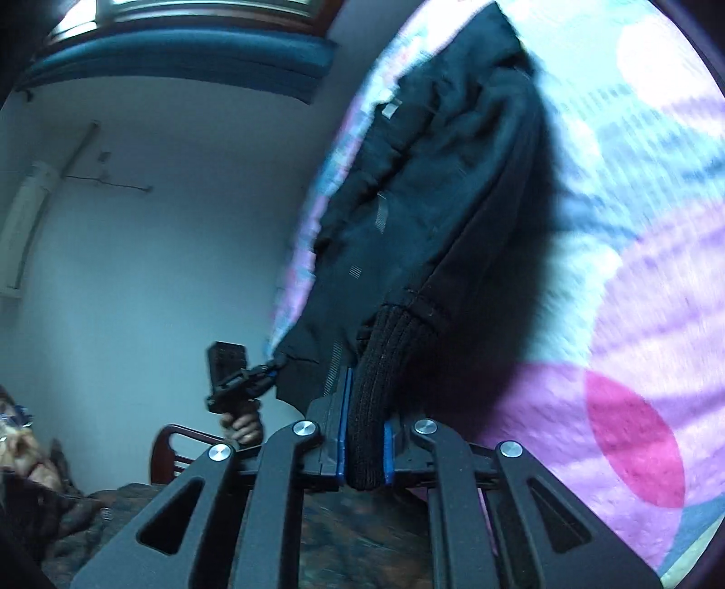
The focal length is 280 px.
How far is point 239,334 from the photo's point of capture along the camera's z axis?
3.982ft

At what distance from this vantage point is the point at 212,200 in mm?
1197

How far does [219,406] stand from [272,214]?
114.1cm

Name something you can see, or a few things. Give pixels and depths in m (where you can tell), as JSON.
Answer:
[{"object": "garment", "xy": [431, 181], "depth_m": 0.221}, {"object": "bedspread", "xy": [635, 272]}]

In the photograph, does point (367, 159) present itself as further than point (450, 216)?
Yes

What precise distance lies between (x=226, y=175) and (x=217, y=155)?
0.159 m

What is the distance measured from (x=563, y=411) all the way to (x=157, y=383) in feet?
4.743

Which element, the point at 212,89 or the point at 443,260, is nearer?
the point at 443,260

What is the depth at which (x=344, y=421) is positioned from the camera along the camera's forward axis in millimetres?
88

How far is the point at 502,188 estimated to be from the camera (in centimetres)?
10.5

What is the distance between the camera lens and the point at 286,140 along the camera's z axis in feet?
3.886

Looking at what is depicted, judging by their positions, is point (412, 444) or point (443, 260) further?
point (443, 260)

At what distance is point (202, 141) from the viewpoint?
3.720 ft

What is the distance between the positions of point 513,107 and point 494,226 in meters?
0.094

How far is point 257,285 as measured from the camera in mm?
1273

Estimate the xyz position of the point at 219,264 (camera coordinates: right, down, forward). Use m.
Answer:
(-0.712, -0.195, 1.201)

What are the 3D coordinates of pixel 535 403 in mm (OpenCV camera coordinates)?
(77, 45, 104)

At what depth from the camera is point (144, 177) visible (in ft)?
3.313
